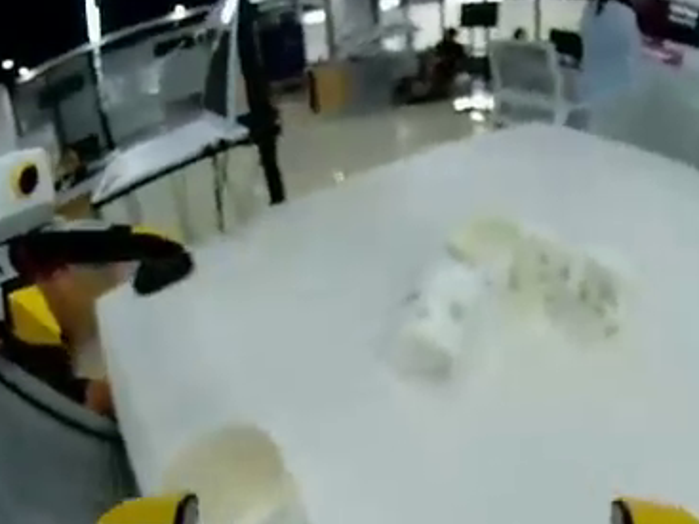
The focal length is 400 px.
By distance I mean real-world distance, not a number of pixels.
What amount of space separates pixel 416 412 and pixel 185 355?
0.253 m

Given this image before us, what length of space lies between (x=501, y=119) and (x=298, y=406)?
222.9 centimetres

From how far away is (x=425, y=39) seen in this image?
16.938 feet

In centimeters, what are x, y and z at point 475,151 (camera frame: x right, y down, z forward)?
(27.1, -25.3, 84.9)

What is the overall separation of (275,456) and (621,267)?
0.982 feet

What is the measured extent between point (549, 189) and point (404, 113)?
4.710m

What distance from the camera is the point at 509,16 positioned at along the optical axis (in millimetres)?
4610

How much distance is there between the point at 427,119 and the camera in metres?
4.593

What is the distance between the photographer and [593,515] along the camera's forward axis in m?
0.189

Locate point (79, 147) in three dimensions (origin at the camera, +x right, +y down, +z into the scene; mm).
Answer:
(-4403, -2015, 5335)

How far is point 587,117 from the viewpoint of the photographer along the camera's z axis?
178.9cm

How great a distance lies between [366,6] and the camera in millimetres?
5124

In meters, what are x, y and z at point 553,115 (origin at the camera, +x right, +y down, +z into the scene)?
(0.998, -0.788, 1.788)

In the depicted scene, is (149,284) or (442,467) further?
(149,284)

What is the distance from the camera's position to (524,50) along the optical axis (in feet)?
5.623

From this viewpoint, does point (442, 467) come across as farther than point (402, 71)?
No

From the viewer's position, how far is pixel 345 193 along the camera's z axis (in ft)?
2.322

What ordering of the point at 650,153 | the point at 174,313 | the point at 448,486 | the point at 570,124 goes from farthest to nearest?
the point at 570,124 → the point at 650,153 → the point at 174,313 → the point at 448,486

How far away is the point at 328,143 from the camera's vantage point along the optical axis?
413.3 cm

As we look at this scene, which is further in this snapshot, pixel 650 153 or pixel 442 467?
pixel 650 153

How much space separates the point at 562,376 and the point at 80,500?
1.350 ft

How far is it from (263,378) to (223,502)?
19.8 cm

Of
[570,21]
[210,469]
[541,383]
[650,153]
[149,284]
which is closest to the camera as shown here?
[210,469]
